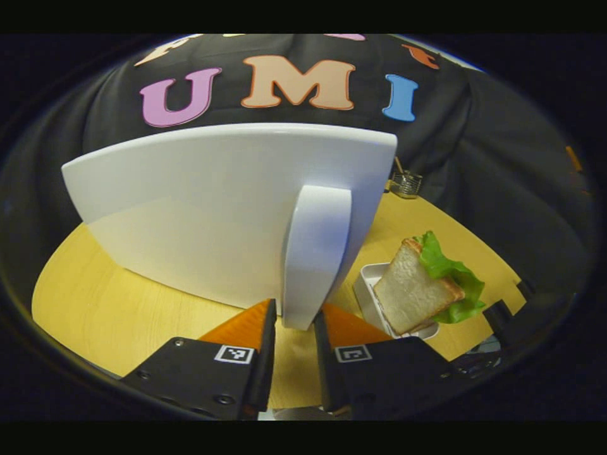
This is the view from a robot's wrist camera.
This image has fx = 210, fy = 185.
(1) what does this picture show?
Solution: it's a wide-angle view from a gripper facing a large white panel on a wooden table, with a sandwich off to the right.
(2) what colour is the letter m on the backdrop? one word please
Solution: orange
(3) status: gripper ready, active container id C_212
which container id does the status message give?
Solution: the active container id is C_212.
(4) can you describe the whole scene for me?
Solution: a two-fingered gripper is at a big white panel with a raised strip on it, over a light wooden table. to the right there's a sandwich with lettuce sitting on a small white container. behind it all is a dark cloth with colourful letters on it.
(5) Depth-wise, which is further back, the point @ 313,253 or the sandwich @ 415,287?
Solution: sandwich
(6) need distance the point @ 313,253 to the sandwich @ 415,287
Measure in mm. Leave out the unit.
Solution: 136
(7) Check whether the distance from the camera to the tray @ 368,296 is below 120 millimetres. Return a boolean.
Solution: false
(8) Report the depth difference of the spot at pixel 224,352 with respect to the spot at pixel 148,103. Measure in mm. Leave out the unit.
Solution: -339
